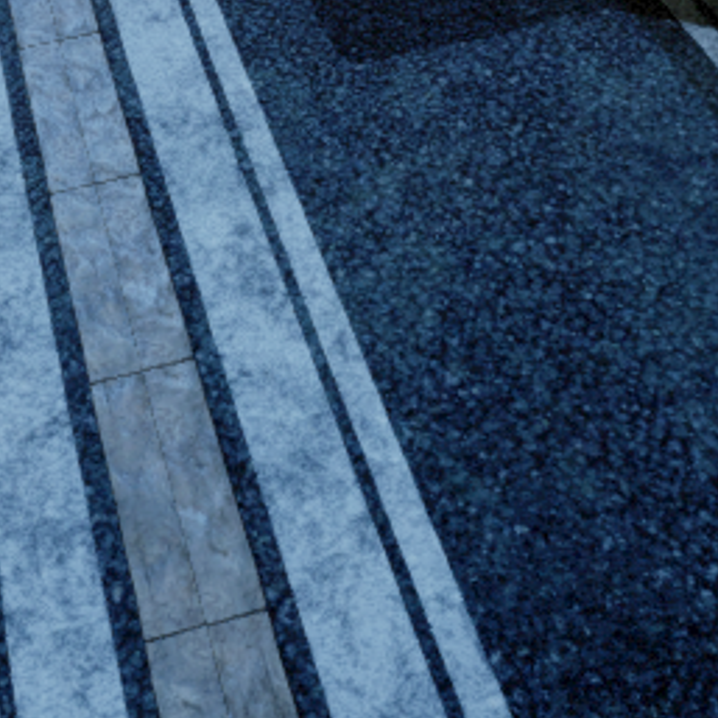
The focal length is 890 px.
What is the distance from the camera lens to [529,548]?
14.6 ft

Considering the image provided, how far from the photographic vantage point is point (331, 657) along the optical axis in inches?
163

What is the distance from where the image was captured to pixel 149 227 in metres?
4.90

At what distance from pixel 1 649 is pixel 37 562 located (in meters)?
0.38

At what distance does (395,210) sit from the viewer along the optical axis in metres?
5.18

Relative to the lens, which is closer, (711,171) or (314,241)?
(314,241)

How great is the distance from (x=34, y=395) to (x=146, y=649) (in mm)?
1341

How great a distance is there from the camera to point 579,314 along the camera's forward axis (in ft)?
16.5

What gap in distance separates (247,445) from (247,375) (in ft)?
1.21

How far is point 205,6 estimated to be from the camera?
226 inches

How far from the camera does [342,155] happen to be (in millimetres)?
5314

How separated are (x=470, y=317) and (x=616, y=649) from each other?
162 centimetres

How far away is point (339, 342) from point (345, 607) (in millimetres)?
1293

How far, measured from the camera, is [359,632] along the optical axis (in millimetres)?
4178

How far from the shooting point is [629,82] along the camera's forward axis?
19.1ft

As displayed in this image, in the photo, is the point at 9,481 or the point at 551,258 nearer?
the point at 9,481

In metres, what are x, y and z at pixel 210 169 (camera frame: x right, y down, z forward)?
(-0.88, -1.13, 5.16)

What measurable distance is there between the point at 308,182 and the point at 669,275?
1975 millimetres

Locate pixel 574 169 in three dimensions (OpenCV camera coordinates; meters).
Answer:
(1.20, -1.13, 5.46)

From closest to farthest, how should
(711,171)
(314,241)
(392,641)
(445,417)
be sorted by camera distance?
(392,641)
(445,417)
(314,241)
(711,171)

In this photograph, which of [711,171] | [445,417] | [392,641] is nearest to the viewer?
[392,641]

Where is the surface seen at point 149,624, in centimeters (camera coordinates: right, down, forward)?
(-94, 114, 403)

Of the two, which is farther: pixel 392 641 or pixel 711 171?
pixel 711 171
